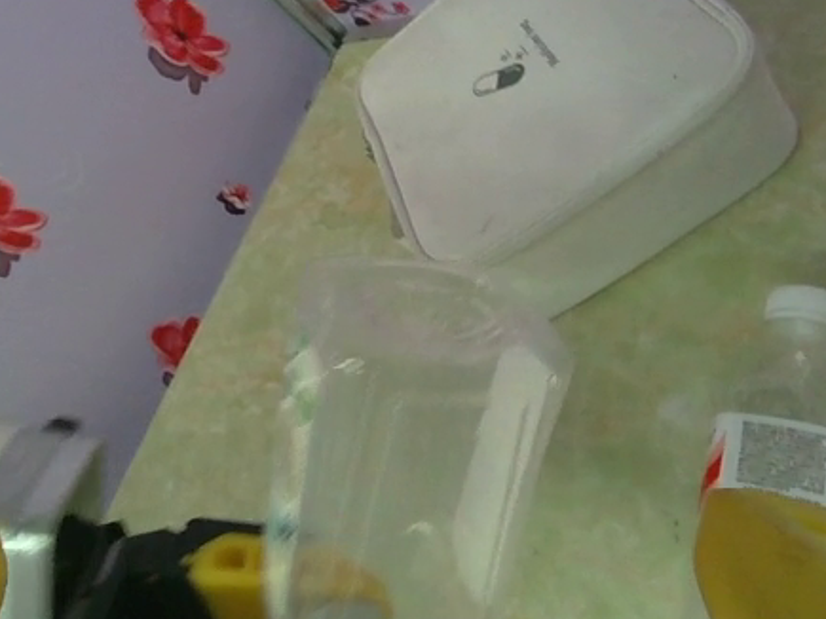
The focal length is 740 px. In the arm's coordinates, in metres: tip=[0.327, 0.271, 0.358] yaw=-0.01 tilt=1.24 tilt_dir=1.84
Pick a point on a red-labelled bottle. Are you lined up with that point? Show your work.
Red-labelled bottle: at (788, 445)
Where the gripper would land if lowered vertically: below the image
Gap right in the image ≈ 0.020 m
Gap up in the image ≈ 0.104 m
Image right, in the arm's axes = (cos(yaw), sin(yaw)) = (cos(-0.01), sin(-0.01)) = (1.000, -0.010)
Image up, in the arm's axes = (-sin(yaw), cos(yaw)) = (0.010, 1.000)
Move = gap right · image right + gap up · image up = 0.020 · (1.000, -0.010) + 0.104 · (0.010, 1.000) = (0.021, 0.104) m
Target = tip + move = (0.327, 0.271) + (0.021, 0.104) = (0.348, 0.375) m
Length of the move = √(0.021² + 0.104²) = 0.106 m
Lined up (within 0.02 m)? 0.106 ≥ 0.02, so no
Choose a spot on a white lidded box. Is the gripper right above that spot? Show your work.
White lidded box: at (566, 75)
Where the gripper would land if lowered vertically: below the image
Gap right in the image ≈ -0.006 m
Gap up in the image ≈ 0.344 m
Image right, in the arm's axes = (cos(yaw), sin(yaw)) = (cos(-0.01), sin(-0.01)) = (1.000, -0.010)
Image up, in the arm's axes = (-sin(yaw), cos(yaw)) = (0.010, 1.000)
Move = gap right · image right + gap up · image up = -0.006 · (1.000, -0.010) + 0.344 · (0.010, 1.000) = (-0.003, 0.344) m
Target = tip + move = (0.327, 0.271) + (-0.003, 0.344) = (0.324, 0.615) m
Length of the move = √((-0.003)² + 0.344²) = 0.344 m
Lined up (within 0.02 m)? 0.344 ≥ 0.02, so no
